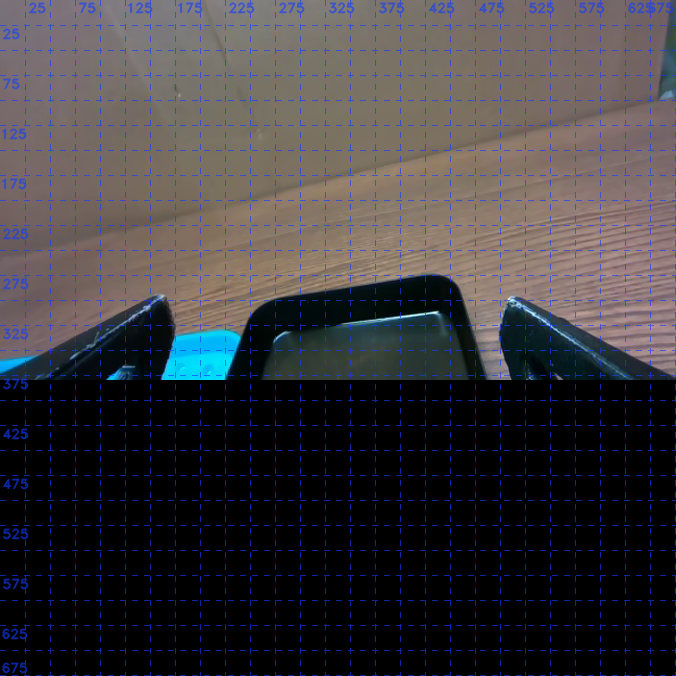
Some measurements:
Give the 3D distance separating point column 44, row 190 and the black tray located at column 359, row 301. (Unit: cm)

73.3 centimetres

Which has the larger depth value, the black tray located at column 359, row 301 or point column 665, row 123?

point column 665, row 123

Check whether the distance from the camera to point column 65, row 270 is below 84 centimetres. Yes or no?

yes

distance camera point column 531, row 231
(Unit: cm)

36.9 centimetres

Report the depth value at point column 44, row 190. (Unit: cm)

69.5 centimetres

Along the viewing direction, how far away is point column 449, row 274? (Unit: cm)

34.8 centimetres

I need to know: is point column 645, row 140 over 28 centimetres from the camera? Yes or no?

yes

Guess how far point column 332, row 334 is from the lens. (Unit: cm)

31.9 centimetres

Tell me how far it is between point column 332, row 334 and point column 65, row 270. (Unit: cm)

57.6 centimetres

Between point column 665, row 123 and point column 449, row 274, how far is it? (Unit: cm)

42.6 centimetres

